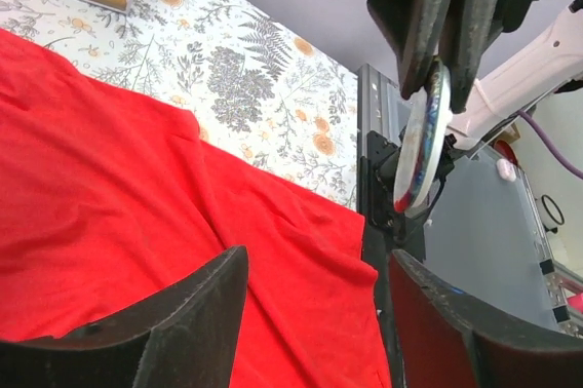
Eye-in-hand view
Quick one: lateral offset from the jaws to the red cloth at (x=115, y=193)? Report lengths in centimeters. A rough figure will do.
19 centimeters left
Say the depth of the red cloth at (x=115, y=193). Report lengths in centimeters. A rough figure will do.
about 37 centimeters
